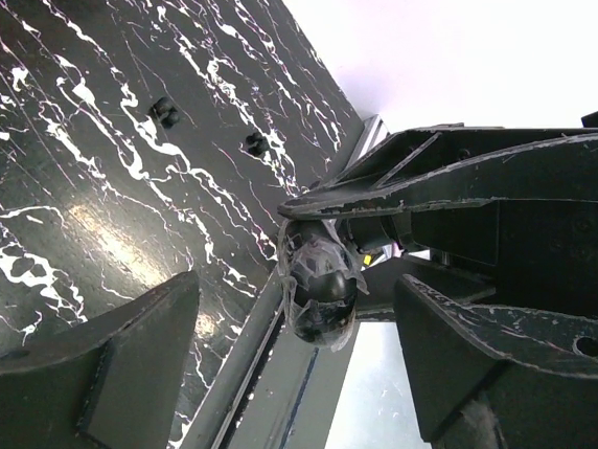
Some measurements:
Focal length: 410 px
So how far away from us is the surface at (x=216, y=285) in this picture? Approx. 40.0 cm.
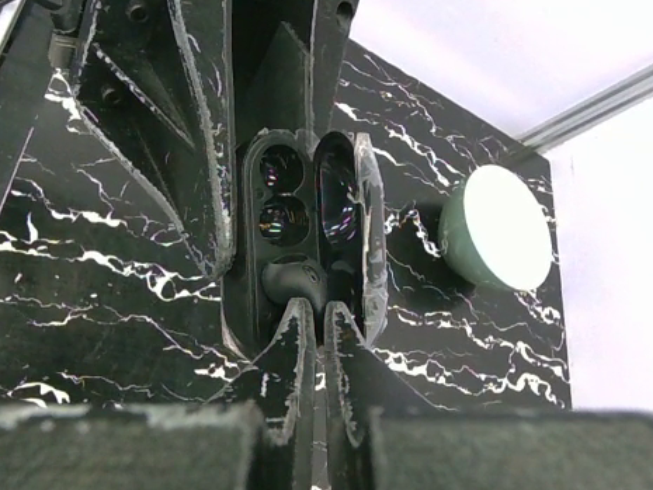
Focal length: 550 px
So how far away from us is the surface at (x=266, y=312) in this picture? Approx. 14.8 cm.
